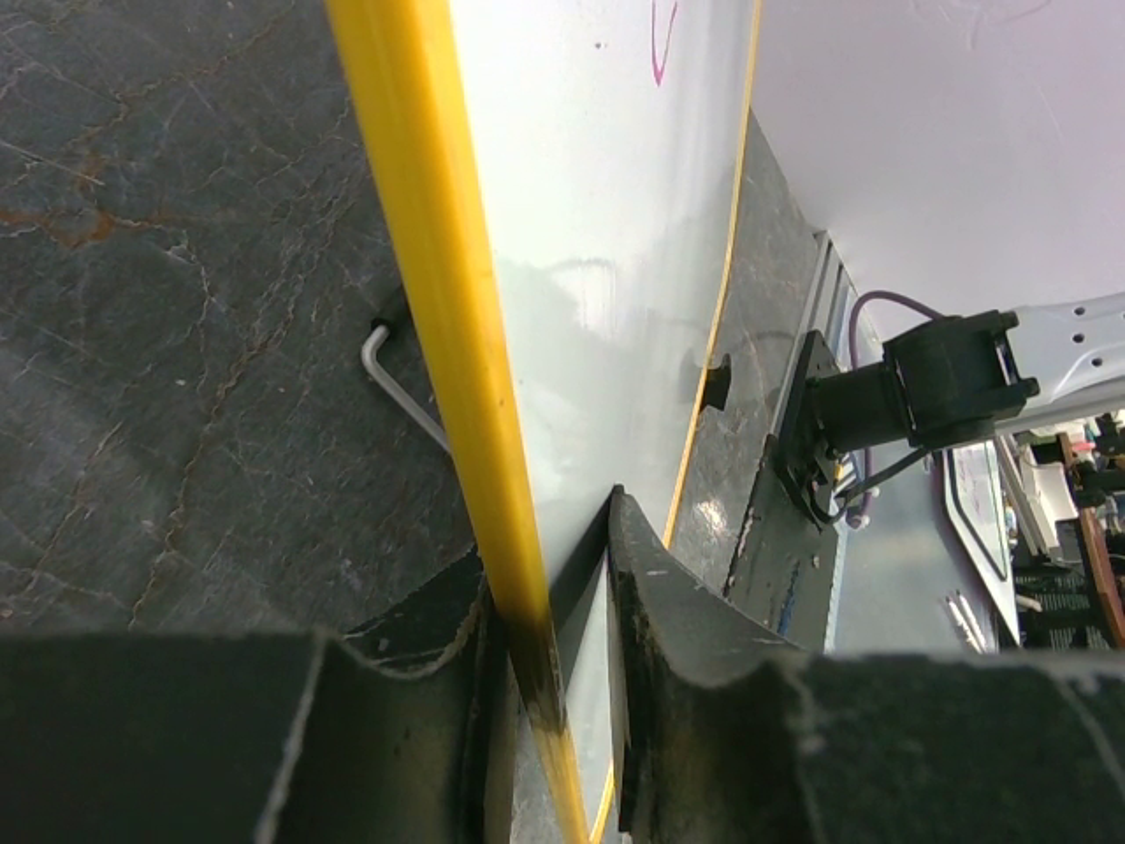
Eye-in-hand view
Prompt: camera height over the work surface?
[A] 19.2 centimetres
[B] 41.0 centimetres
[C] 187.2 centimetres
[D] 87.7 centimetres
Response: [A] 19.2 centimetres

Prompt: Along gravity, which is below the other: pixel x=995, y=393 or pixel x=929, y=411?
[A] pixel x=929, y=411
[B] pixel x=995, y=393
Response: [A] pixel x=929, y=411

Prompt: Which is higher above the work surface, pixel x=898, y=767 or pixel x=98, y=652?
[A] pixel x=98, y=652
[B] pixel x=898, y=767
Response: [B] pixel x=898, y=767

